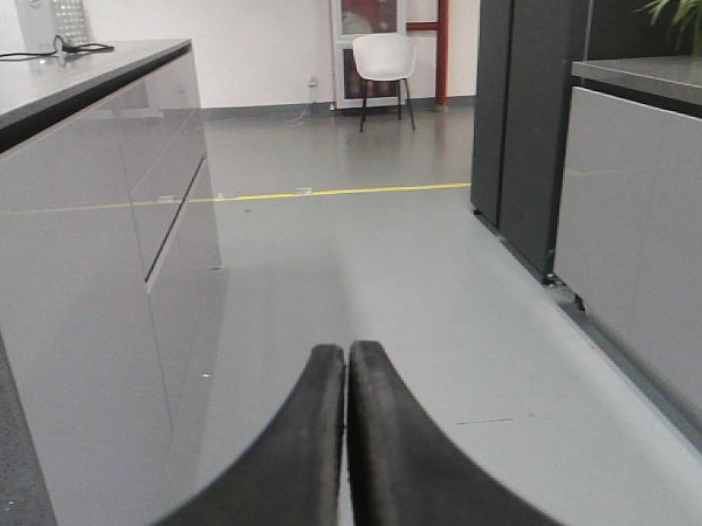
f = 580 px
Give me the range from the camera to point (225, 297). Give it in meters.
2.16
point (692, 412) further than 0.64 m from cam
(yes/no)
Yes.
What depth would a depth sensor at the camera report for point (513, 239)? Give it in meters.
2.44
Depth ordering question: point (687, 480) in front of point (477, 485) relative to the camera? (yes/no)
No.
Please determine how far apart point (225, 297) and point (692, 412) are. Give it in meters.
1.50
When you look at this picture and think about how far things are from the camera, which would you say is nearer, point (429, 516) or point (256, 309)?
point (429, 516)
